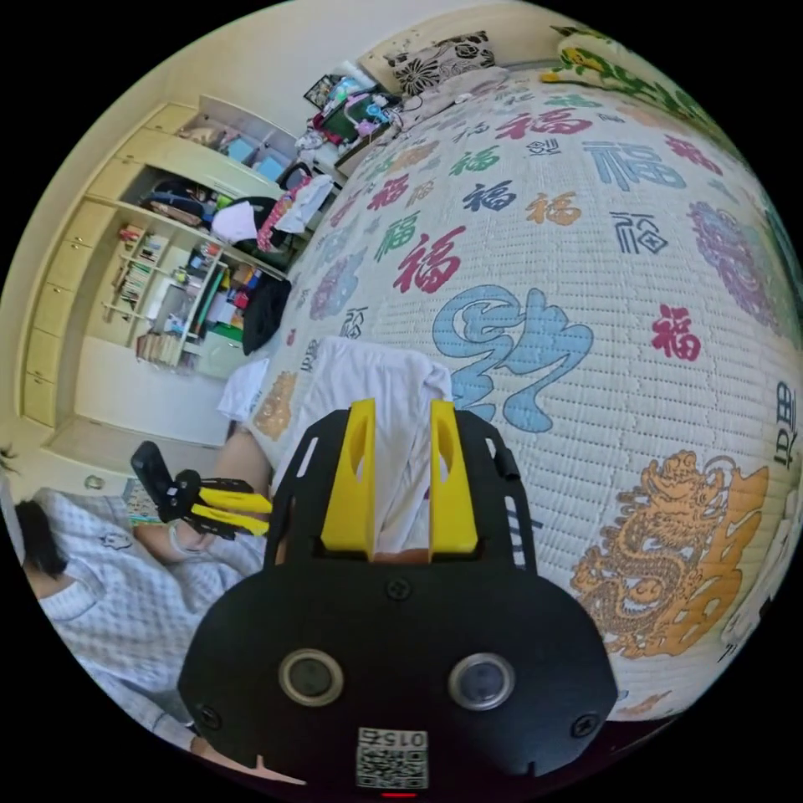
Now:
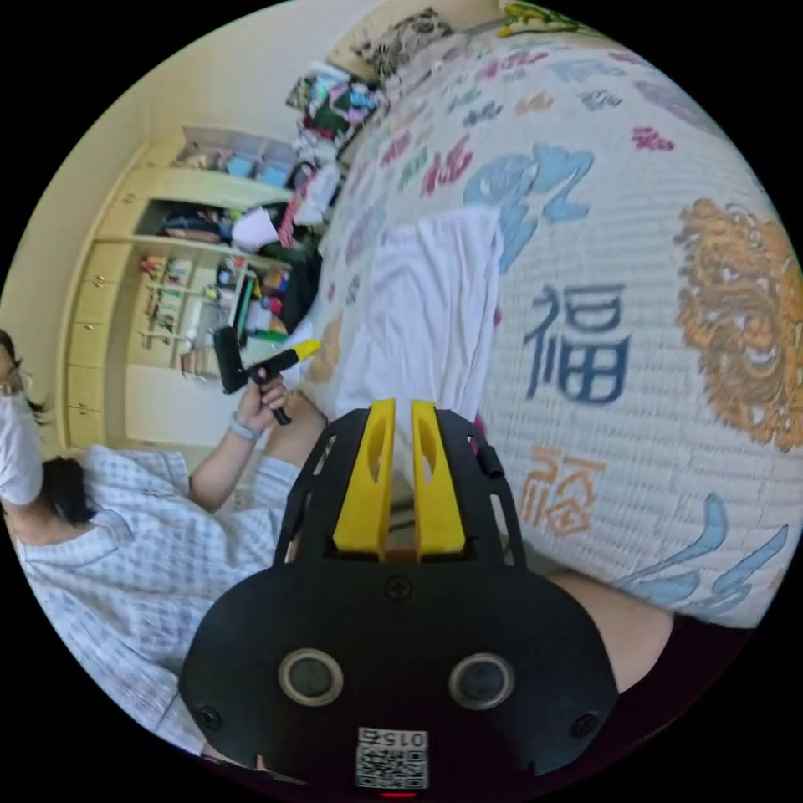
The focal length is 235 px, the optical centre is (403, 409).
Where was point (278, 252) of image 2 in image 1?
[254, 249]
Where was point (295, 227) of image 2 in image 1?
[275, 232]
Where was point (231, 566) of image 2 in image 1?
[190, 613]
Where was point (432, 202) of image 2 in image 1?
[402, 307]
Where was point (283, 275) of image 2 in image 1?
[255, 272]
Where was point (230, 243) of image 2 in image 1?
[209, 230]
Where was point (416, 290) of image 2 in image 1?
hidden
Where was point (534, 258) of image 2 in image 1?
hidden
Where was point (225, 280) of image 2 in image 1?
[196, 265]
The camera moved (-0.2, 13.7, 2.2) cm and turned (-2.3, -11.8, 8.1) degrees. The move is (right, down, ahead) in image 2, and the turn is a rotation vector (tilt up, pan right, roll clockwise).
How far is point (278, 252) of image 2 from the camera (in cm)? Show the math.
Same point in image 1: (254, 249)
Lens distortion: too large to triangulate
Depth: about 177.5 cm
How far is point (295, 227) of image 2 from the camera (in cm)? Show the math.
Same point in image 1: (275, 232)
Lens distortion: too large to triangulate
Depth: about 107.7 cm
